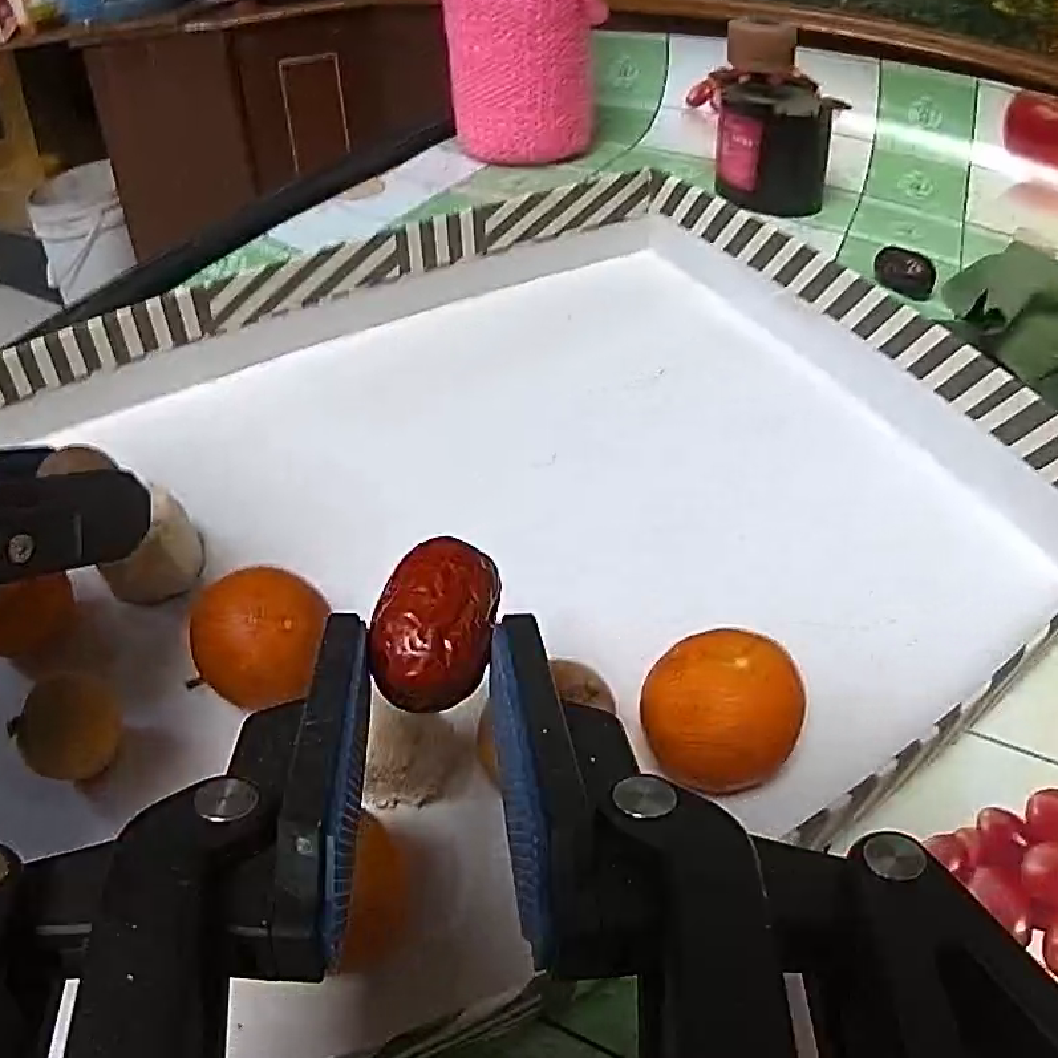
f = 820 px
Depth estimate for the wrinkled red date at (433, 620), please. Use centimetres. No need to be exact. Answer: About 12 cm
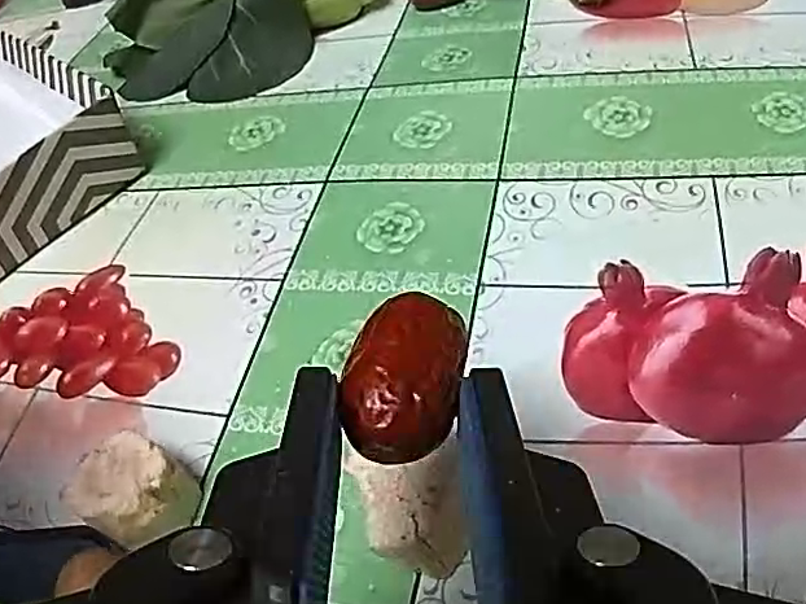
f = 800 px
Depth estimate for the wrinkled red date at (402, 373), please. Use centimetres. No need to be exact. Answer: About 12 cm
